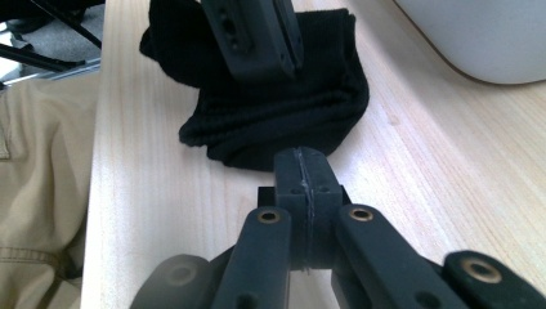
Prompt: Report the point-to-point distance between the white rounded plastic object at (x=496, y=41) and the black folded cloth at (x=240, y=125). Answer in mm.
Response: 118

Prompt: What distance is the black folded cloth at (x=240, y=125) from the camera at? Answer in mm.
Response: 118

